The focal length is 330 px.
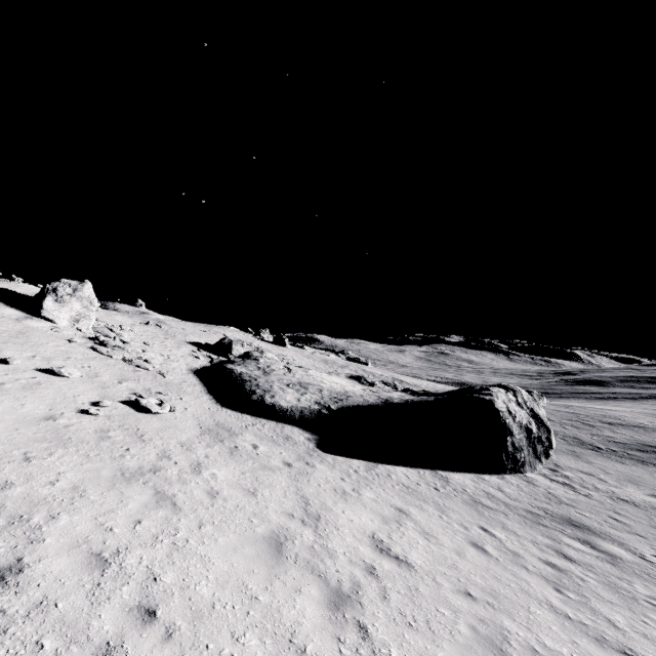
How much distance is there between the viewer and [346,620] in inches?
204

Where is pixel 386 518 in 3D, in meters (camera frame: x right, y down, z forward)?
(1.73, 5.57, 9.61)

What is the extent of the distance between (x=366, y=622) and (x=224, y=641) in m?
2.25

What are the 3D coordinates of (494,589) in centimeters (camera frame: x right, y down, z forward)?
(359, 565, 707)

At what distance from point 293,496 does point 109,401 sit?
8.44m

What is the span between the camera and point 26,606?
13.4 ft

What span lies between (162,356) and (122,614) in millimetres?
21558

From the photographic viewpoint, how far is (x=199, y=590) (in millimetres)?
5012

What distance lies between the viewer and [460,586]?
688cm

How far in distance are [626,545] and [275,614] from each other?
13370mm

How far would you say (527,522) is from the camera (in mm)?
12211

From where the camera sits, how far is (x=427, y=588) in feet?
21.4

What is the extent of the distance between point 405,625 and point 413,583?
1354mm

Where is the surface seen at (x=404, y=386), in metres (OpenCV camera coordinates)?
(11.47, 8.85, 49.25)

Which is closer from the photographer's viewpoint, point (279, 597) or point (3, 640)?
point (3, 640)

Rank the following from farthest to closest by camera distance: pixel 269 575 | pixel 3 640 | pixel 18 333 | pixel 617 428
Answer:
pixel 617 428 → pixel 18 333 → pixel 269 575 → pixel 3 640

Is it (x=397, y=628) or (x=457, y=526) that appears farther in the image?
(x=457, y=526)

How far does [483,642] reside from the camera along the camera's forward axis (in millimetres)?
5391

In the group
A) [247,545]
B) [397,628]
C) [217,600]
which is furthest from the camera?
[247,545]

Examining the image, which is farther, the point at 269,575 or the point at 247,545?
the point at 247,545

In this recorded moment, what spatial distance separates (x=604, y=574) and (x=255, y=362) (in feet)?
75.1

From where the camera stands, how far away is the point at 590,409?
2068 inches

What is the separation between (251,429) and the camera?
50.5 ft
